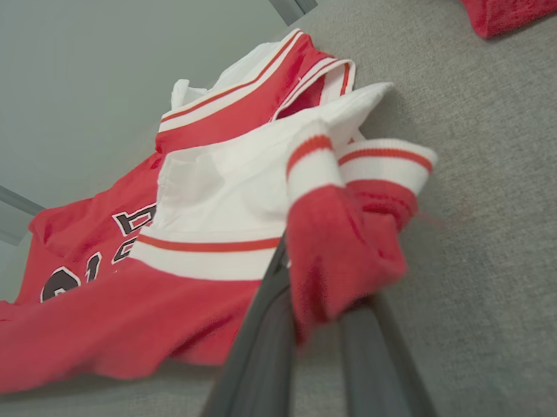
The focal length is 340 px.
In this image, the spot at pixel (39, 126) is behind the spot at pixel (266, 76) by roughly 59.0 centimeters.
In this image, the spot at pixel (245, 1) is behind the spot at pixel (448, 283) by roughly 49.0 centimeters.
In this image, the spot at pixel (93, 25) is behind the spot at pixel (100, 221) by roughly 34.0 centimeters.
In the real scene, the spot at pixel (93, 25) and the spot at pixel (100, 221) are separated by 52.8 centimeters, point to point.
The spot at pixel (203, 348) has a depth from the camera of 14.9 centimeters.
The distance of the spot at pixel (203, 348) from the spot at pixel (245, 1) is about 62.8 centimeters.
